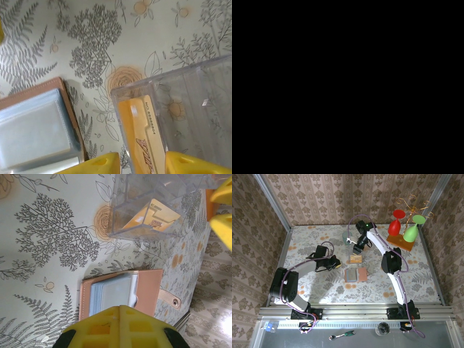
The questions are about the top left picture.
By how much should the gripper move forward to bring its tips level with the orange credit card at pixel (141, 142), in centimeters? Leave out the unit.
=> 5.8
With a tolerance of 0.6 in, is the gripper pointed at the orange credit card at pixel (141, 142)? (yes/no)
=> No.
